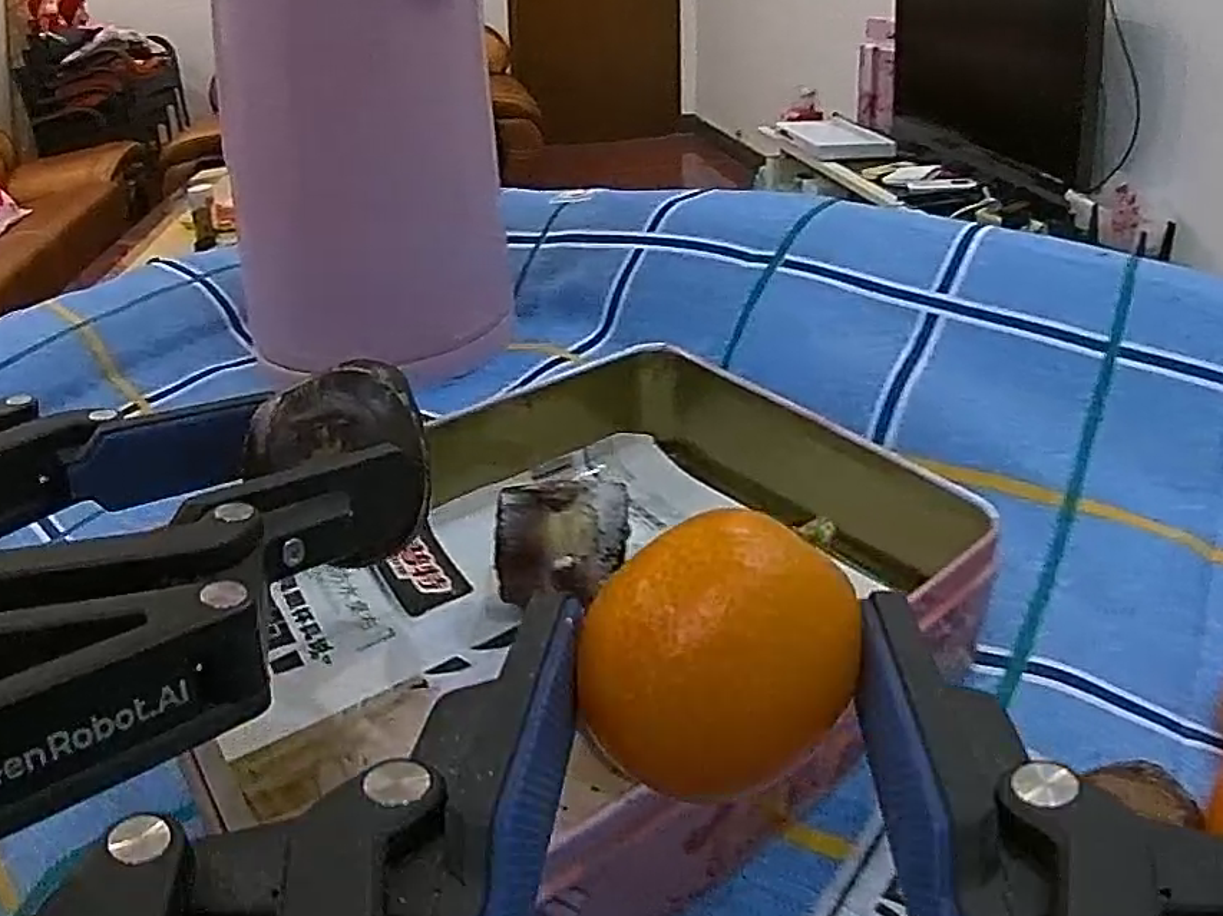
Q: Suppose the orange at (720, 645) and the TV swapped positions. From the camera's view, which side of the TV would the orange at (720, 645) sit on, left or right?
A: right
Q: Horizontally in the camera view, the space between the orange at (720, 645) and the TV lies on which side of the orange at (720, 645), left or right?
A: right
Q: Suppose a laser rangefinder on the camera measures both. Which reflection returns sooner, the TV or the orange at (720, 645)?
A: the orange
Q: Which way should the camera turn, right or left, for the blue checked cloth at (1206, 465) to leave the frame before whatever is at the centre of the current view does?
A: left
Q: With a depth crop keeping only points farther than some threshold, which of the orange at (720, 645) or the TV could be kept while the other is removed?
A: the TV
